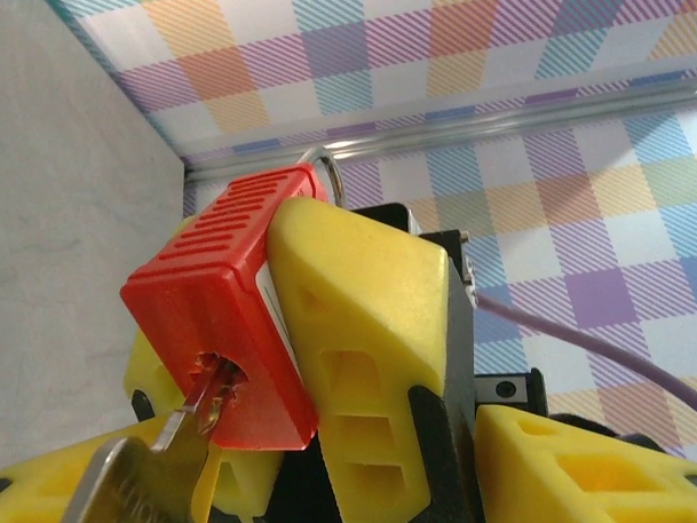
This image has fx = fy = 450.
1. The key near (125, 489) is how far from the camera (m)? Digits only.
0.058
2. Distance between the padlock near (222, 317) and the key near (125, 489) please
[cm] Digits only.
2.6
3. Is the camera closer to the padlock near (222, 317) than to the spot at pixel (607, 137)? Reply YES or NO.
YES
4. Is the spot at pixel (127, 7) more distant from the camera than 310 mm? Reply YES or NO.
YES
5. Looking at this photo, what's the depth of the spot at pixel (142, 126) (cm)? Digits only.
65.2
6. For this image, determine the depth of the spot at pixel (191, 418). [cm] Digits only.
7.3
